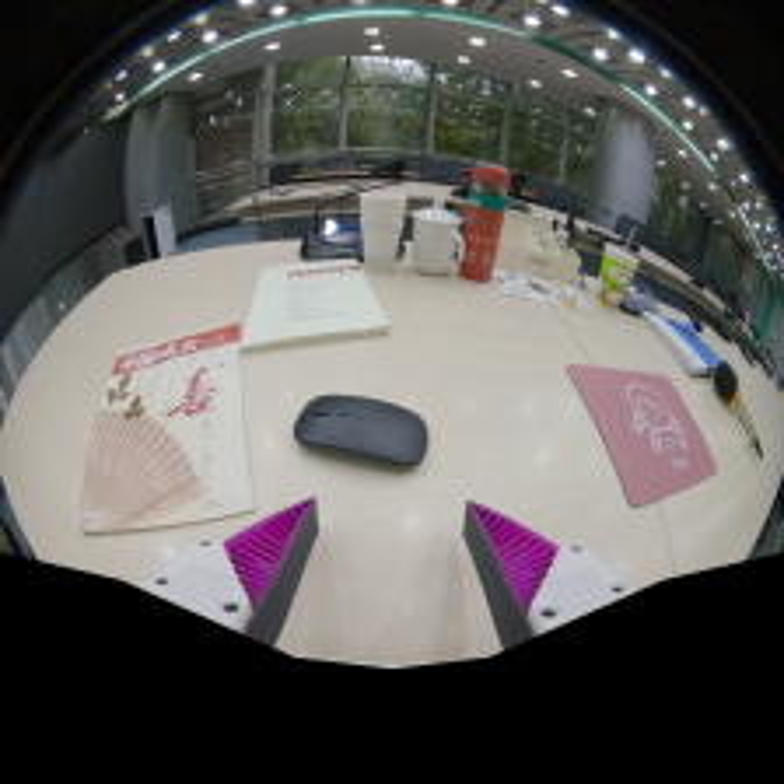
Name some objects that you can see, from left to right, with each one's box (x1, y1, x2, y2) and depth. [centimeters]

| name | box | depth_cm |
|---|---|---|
| magazine with fan picture | [84, 326, 256, 532] | 22.8 |
| white paper notebook | [242, 259, 388, 350] | 40.8 |
| black computer mouse | [294, 396, 427, 466] | 24.7 |
| white plastic cup | [360, 220, 402, 273] | 47.5 |
| white plastic cup | [360, 189, 406, 220] | 42.4 |
| white mug | [413, 203, 466, 273] | 47.9 |
| red bottle | [458, 164, 511, 284] | 44.8 |
| sticker sheet | [494, 270, 592, 312] | 53.4 |
| beige box | [497, 214, 581, 284] | 58.9 |

